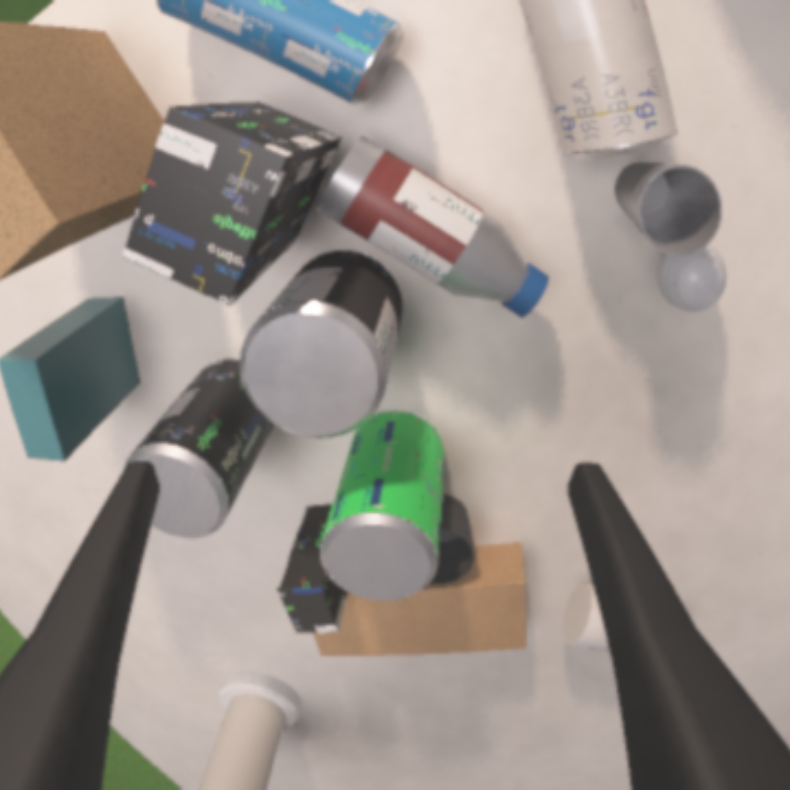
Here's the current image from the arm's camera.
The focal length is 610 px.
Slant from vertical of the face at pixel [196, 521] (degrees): 89
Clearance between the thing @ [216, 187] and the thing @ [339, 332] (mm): 14
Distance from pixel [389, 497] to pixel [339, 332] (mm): 100
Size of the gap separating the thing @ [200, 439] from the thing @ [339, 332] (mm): 40
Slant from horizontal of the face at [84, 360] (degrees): 90
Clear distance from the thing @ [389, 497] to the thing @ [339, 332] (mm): 42
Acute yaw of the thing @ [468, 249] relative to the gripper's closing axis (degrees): 30
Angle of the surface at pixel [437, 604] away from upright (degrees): 90
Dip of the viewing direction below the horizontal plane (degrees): 62
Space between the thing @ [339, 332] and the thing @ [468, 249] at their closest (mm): 14
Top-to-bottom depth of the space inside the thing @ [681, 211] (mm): 67
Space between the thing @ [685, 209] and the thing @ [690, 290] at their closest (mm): 13
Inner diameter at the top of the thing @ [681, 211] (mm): 44
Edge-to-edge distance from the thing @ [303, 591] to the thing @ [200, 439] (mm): 70
